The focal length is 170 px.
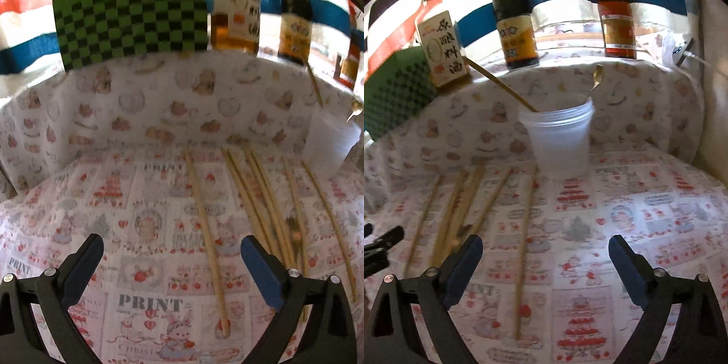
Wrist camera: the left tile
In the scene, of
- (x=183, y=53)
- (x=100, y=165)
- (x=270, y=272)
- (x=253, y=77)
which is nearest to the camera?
(x=270, y=272)

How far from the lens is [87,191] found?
19.9 cm

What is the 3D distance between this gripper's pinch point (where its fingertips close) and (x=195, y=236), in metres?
0.040

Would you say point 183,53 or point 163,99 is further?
point 163,99

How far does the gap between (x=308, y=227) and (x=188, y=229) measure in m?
0.146

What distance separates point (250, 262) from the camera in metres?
0.089

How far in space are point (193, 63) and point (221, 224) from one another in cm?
18.9

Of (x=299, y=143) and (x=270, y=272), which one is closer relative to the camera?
(x=270, y=272)

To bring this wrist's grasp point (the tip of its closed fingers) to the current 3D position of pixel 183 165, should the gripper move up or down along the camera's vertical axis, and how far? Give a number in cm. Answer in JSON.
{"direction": "up", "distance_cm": 6.2}

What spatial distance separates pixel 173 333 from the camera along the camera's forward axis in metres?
0.095

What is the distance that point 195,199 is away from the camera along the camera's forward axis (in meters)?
0.191

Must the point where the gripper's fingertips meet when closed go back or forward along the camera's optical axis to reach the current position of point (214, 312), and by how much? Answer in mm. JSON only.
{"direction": "back", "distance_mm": 21}

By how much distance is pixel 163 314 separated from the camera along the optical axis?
10.7cm

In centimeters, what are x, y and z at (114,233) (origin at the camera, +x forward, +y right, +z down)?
(15.9, -6.8, 5.2)

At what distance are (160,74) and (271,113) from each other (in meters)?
0.174

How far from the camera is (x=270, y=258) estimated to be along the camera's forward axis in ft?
0.255

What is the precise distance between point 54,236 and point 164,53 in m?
0.251

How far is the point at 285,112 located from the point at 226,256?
9.26 inches

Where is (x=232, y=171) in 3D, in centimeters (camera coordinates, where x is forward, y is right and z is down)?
(22.4, 6.8, -1.4)

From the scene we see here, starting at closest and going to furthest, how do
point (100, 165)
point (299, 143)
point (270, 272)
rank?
point (270, 272), point (100, 165), point (299, 143)

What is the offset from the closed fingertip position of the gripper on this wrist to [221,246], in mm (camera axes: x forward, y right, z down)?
(22, 47, 22)

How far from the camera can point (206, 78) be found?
0.623 ft

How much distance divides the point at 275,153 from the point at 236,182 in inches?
4.44

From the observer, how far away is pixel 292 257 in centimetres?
13.5

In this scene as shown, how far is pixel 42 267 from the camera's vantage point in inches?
4.82

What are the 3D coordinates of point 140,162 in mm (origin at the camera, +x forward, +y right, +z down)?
(237, -58, -28)

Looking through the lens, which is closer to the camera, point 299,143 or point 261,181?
point 261,181
